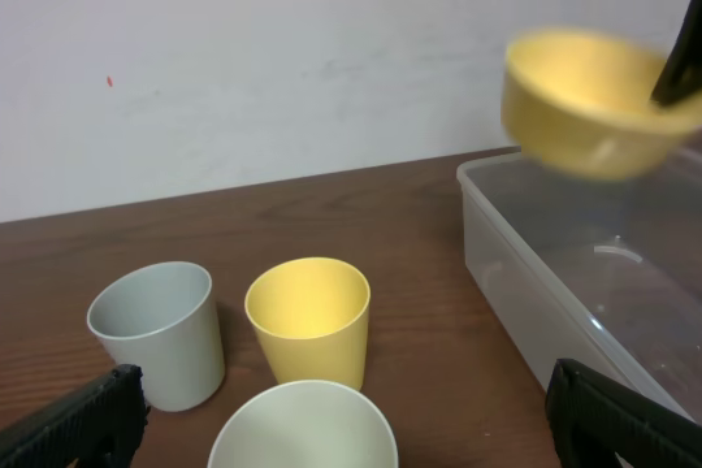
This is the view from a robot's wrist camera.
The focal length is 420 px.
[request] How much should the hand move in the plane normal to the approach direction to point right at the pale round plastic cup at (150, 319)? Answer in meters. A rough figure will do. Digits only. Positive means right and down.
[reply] -0.14, 0.12
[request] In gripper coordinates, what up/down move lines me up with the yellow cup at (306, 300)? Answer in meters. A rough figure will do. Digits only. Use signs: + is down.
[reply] 0.10
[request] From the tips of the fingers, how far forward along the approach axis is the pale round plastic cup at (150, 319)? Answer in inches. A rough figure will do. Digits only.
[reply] 7
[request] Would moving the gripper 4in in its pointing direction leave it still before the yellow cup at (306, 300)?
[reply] Yes
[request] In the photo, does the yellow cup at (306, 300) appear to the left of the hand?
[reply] Yes
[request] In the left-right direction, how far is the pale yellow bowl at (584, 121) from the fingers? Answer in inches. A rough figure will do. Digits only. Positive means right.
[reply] 5
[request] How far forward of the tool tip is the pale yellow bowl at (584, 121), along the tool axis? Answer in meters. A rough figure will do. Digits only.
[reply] 0.16
